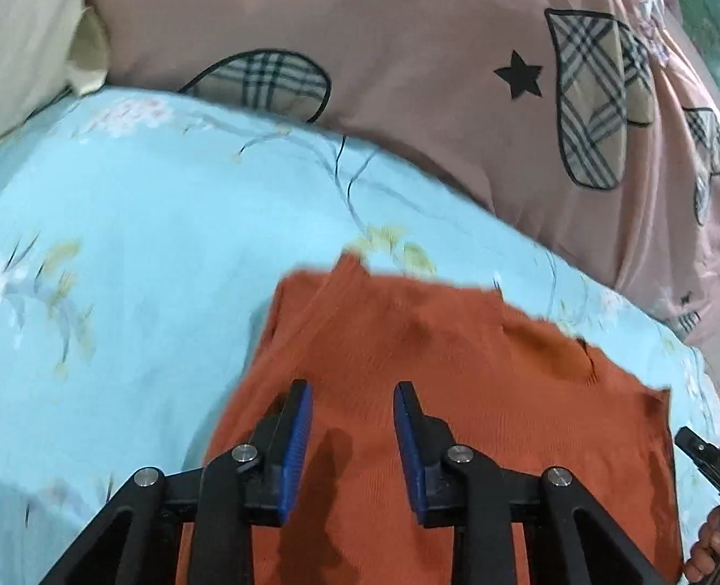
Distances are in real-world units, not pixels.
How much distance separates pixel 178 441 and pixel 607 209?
1.451 ft

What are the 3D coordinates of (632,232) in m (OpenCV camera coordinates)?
(0.354, -0.081, 0.323)

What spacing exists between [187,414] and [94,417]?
4.6 cm

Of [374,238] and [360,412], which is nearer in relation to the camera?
[360,412]

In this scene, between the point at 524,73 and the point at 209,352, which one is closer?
the point at 209,352

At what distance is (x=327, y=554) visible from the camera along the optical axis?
110 millimetres

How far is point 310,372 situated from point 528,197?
0.29 m

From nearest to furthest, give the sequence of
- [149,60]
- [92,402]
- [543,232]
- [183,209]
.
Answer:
[92,402]
[183,209]
[149,60]
[543,232]

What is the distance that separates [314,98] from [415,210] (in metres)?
0.14

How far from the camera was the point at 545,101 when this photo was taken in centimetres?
22.9

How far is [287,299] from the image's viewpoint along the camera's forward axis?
0.16 metres

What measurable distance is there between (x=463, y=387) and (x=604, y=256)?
0.33 meters

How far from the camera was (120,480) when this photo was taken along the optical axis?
0.319ft

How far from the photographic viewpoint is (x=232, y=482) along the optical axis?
0.06m

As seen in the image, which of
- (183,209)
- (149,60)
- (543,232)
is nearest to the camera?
(183,209)

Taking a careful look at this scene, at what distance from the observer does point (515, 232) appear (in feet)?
1.06

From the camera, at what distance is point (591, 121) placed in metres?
0.23

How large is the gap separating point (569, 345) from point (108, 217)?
353 millimetres

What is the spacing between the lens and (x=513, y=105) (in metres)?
0.24

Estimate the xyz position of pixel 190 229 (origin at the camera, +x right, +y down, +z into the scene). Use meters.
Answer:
(-0.098, -0.037, 0.175)

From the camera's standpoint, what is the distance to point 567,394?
22.5 cm

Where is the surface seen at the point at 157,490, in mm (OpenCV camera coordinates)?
(-48, 46, 58)

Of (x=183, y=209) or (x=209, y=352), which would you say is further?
(x=183, y=209)
